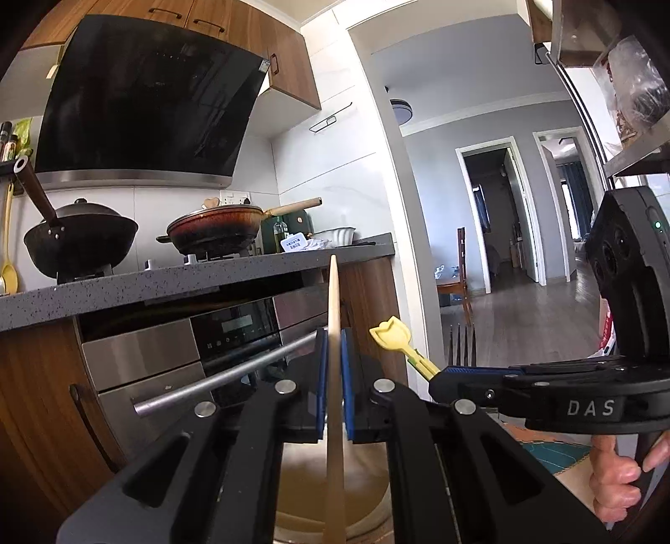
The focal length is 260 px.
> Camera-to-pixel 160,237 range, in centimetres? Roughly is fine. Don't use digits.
seventy-two centimetres
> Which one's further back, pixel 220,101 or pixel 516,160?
pixel 516,160
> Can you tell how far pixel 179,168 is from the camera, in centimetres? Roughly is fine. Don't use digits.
eighty-four centimetres
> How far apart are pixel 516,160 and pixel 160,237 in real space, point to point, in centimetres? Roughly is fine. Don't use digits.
three hundred ninety-six centimetres
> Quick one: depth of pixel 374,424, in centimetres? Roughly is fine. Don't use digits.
seven centimetres
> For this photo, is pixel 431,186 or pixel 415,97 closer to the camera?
pixel 415,97
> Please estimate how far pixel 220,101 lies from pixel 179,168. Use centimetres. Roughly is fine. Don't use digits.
thirty-two centimetres
